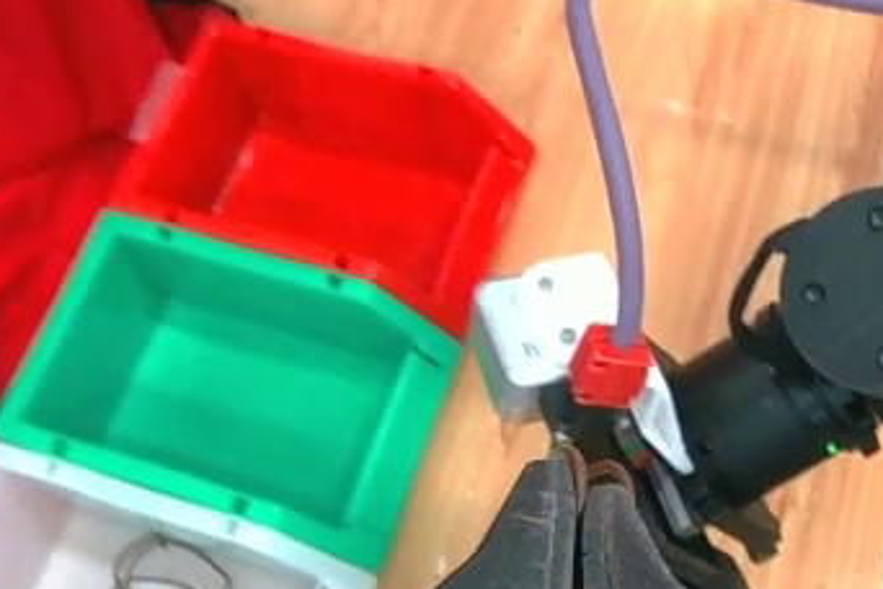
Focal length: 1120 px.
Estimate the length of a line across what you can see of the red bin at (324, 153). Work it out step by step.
Actual span ≈ 18.0 cm
Edge pixels: (169, 97), (502, 224)
Span in the image = √((502 − 169)² + (224 − 97)²) = 356 px
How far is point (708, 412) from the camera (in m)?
0.38
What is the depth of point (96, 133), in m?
0.59
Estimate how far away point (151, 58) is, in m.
0.57
